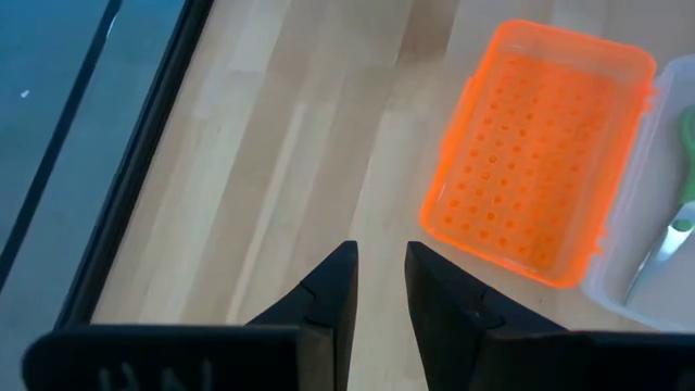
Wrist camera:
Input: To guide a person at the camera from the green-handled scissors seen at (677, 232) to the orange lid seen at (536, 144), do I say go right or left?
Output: Left
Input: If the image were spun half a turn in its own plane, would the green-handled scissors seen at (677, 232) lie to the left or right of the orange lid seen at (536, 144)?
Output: Left
